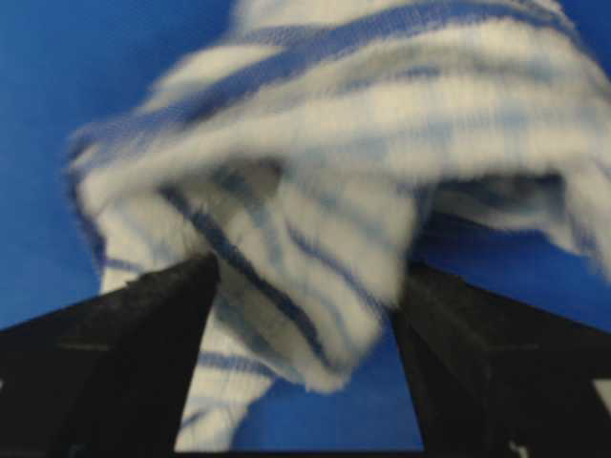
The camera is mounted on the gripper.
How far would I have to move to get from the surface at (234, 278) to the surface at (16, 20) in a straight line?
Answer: 10.6 centimetres.
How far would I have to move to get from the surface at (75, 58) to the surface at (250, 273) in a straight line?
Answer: 8.7 centimetres.
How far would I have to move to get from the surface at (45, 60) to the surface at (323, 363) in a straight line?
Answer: 12.2 centimetres.
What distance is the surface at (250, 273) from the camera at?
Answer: 16.2 centimetres.
